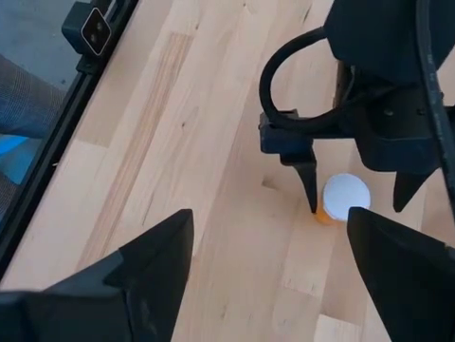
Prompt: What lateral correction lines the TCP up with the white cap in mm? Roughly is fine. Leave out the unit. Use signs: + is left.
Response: -84

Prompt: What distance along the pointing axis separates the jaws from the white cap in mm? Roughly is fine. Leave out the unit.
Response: 171

